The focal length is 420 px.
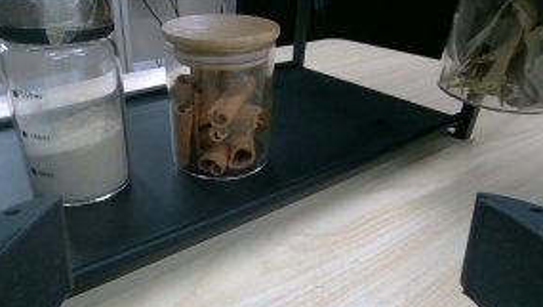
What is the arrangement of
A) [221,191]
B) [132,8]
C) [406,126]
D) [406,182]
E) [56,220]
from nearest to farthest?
[56,220]
[221,191]
[406,182]
[406,126]
[132,8]

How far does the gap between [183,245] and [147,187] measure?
5.6 centimetres

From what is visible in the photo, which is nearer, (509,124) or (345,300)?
(345,300)

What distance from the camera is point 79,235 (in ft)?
0.664

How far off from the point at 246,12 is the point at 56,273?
4.836ft

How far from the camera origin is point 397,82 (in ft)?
1.620

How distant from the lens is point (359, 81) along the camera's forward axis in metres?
0.500

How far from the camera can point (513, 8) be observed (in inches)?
9.80

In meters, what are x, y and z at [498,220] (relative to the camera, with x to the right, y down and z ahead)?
(0.047, 0.014, 0.090)

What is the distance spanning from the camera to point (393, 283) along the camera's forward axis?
0.661 feet

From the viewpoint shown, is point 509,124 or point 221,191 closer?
point 221,191

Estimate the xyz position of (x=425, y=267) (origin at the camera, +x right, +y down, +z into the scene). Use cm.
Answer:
(7.7, 5.8, 21.4)

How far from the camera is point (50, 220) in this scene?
0.077 meters

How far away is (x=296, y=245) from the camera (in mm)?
223

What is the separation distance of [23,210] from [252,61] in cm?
17.7

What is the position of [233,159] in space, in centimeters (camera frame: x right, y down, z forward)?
(-2.4, 0.4, 25.7)

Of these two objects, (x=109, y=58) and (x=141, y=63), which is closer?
(x=109, y=58)

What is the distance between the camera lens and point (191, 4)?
1666mm

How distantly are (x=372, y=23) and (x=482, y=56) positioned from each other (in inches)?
41.96

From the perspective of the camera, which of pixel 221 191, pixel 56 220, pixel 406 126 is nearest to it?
pixel 56 220

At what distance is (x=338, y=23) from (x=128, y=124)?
1.208 metres

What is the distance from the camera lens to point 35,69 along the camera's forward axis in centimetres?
18.7

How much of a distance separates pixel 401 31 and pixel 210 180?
3.451 feet
